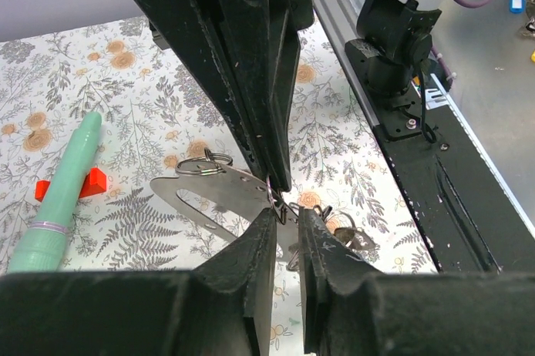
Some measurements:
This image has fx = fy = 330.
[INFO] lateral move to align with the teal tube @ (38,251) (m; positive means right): -0.28
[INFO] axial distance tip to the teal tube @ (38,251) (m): 0.08
